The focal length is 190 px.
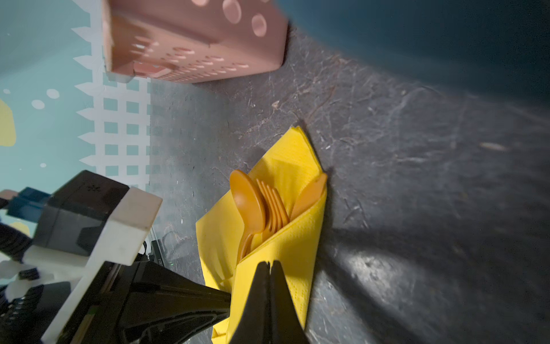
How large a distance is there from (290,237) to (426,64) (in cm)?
8.5

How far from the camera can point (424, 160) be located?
0.066 metres

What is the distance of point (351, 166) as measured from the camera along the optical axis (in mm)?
86

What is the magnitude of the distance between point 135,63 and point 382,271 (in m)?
0.163

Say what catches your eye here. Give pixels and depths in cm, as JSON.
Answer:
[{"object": "spoon", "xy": [247, 202], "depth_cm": 12.6}, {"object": "fork", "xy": [275, 208], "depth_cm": 11.5}, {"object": "napkin", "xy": [294, 247], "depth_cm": 9.7}]

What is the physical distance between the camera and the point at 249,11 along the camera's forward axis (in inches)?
3.62

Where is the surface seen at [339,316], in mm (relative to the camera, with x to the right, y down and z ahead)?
(33, 68, 92)

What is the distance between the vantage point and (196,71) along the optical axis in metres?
0.145

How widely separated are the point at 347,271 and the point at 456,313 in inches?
1.43

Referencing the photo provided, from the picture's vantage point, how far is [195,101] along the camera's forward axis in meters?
0.240

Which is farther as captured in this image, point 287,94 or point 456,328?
point 287,94

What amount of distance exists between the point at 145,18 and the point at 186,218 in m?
0.257

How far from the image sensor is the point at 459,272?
0.060 m

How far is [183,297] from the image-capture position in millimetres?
150

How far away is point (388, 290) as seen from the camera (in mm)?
75

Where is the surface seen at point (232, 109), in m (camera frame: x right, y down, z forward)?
(-0.033, -0.045, 0.168)

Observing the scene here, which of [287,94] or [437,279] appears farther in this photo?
[287,94]
